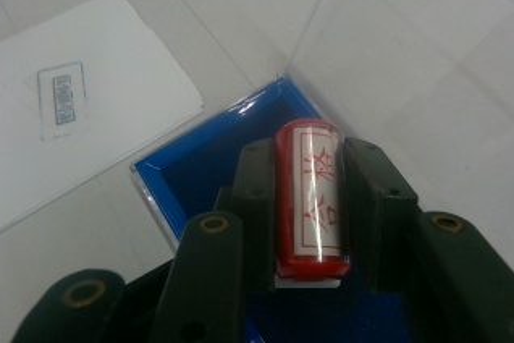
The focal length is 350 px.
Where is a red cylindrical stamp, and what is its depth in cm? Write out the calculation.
Pixel: (312, 256)
Opposite edges: (310, 120), (312, 280)
Apparent size = sqrt((312 - 310)**2 + (280 - 120)**2) = 160 px
Actual size ~ 4.1 cm
Distance from the camera = focal length * actual size / apparent size = 350 * 4.1 / 160 = 9.0 cm
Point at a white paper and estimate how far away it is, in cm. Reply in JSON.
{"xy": [5, 170], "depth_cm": 16.6}
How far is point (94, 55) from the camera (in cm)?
19.4
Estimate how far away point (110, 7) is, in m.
0.21
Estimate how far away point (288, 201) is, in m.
0.09
